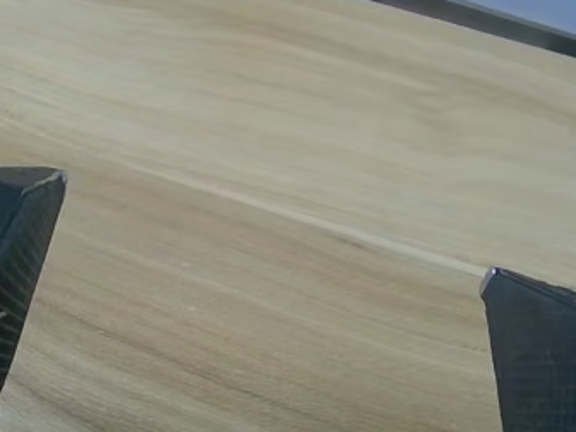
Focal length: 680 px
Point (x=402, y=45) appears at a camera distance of 263 millimetres.
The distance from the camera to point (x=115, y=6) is 272 millimetres.
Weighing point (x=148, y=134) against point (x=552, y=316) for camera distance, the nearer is point (x=552, y=316).
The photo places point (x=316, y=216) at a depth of 218 millimetres.
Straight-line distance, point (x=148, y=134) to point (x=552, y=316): 176 millimetres.
